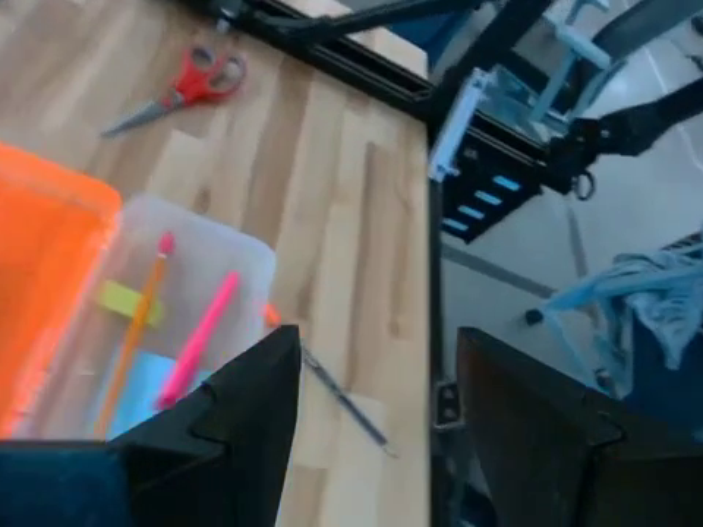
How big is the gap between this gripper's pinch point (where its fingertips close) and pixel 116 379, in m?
0.297

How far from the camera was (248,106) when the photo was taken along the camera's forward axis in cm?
55.0

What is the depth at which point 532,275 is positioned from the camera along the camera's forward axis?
81.76 inches

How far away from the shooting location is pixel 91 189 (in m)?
0.378

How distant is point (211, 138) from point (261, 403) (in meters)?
0.477

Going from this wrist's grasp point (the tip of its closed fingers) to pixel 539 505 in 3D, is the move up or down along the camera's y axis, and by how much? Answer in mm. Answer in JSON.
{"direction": "down", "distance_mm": 17}

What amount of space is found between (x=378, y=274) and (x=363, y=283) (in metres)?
0.024

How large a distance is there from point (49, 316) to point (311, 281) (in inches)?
8.92

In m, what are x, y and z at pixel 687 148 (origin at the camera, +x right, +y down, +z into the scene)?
(2.758, -0.943, 3.913)

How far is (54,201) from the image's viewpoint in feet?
1.266

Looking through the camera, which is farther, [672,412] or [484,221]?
[672,412]

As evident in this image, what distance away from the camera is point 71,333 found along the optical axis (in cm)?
34.6

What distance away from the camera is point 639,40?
6.962 ft

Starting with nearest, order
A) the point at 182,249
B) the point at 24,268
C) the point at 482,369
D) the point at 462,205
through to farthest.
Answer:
1. the point at 482,369
2. the point at 24,268
3. the point at 182,249
4. the point at 462,205

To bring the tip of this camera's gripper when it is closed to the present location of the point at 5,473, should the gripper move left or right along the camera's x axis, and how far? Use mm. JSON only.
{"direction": "left", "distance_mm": 33}

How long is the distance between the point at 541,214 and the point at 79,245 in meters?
2.292

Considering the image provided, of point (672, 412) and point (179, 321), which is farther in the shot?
point (672, 412)

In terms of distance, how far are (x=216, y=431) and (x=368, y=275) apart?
45.5cm

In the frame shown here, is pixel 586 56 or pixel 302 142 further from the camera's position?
pixel 586 56

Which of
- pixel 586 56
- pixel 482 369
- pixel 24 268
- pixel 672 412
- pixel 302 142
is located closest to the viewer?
pixel 482 369

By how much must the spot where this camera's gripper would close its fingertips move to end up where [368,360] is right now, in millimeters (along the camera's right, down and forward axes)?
(8, 75, 354)

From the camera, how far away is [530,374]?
8.1 cm

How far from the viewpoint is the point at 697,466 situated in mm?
46

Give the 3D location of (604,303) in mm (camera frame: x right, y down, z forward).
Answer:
(780, 125, 1471)

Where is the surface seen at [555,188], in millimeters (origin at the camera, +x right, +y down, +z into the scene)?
(336, -124, 786)

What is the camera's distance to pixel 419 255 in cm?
56.8

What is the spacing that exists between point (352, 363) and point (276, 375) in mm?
382
